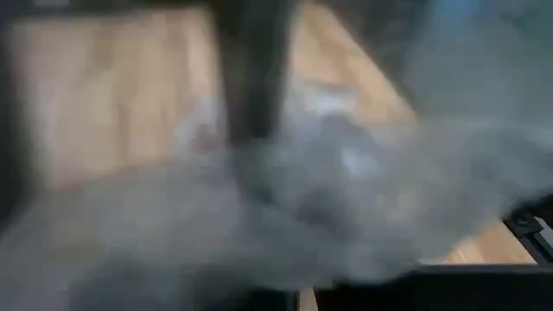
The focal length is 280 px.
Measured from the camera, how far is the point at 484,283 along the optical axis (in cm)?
3.5

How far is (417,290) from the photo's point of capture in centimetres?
3.7

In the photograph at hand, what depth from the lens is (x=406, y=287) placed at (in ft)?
0.129

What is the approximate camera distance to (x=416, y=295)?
3.8 centimetres

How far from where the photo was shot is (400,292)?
4.1cm

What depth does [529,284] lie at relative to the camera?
35mm

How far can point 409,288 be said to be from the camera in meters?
0.039

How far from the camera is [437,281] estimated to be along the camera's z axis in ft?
0.116
